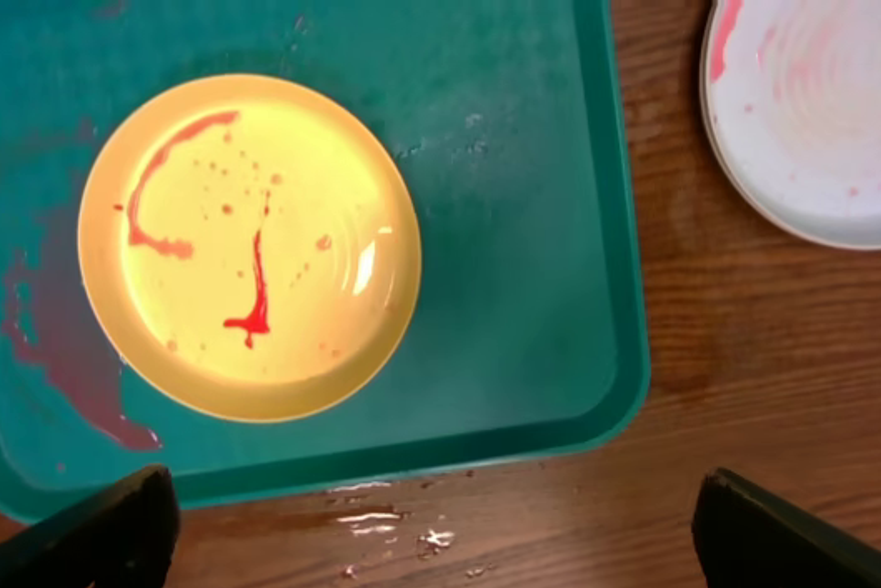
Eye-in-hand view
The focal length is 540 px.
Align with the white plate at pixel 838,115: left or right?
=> Confirmed: right.
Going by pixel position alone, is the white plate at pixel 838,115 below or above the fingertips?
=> The white plate at pixel 838,115 appears above the fingertips in the photo.
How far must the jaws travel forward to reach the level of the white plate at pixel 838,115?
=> Still 224 millimeters.
